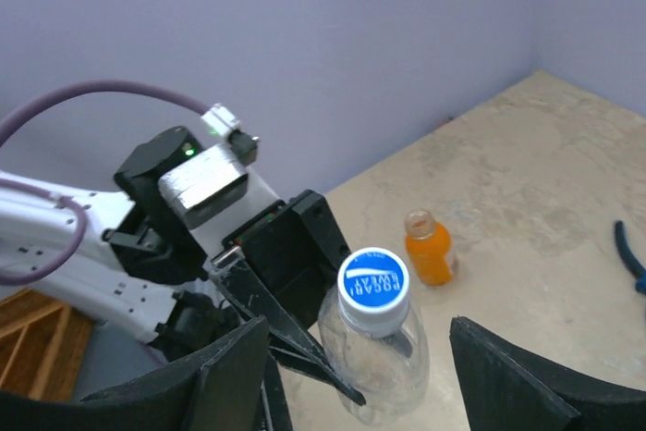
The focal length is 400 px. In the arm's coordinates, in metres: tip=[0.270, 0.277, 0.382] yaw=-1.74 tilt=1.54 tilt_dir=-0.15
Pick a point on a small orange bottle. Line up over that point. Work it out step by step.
Small orange bottle: pixel (428, 240)
Where the gripper would land: below the image
Error right in the image ~ -0.006 m
Error up in the image ~ 0.284 m
Image right, in the arm's axes = (cos(yaw), sin(yaw)) = (cos(-1.74), sin(-1.74)) = (-0.168, -0.986)
Image up, in the arm's axes = (-sin(yaw), cos(yaw)) = (0.986, -0.168)
Move = error right * image right + error up * image up = -0.006 * (-0.168, -0.986) + 0.284 * (0.986, -0.168) = (0.281, -0.042) m
Target = tip + move = (0.270, 0.277) + (0.281, -0.042) = (0.551, 0.235) m
Length of the move = sqrt(0.281**2 + (-0.042)**2) = 0.284 m
Already lined up (within 0.02 m)? 0.284 >= 0.02, so no
